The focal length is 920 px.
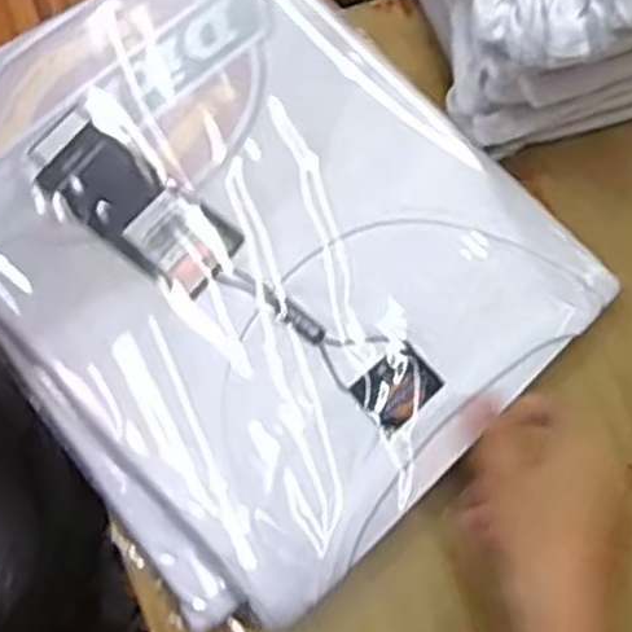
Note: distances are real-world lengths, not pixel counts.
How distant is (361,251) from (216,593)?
188mm

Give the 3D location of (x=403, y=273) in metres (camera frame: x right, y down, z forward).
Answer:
(0.046, -0.023, 0.496)

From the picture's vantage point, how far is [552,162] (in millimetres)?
562

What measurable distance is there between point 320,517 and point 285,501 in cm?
1.8

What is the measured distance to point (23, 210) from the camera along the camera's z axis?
481 mm

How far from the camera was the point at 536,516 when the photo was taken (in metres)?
0.389

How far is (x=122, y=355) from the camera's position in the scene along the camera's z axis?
47.2 centimetres

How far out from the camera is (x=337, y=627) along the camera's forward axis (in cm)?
48.1

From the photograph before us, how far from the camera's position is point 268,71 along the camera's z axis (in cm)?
52.1

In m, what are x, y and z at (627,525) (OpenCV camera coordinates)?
(0.166, 0.111, 0.513)

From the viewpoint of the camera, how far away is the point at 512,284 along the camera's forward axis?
0.499m

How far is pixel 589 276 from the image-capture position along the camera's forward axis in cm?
51.0

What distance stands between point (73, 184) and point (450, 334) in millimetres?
216

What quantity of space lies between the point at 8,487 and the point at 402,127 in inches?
29.18

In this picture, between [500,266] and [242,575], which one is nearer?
[242,575]

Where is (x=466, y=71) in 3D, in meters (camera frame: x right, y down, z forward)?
(0.083, -0.136, 0.507)

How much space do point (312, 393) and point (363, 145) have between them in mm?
145

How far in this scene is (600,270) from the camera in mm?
513

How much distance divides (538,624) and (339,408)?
0.464ft
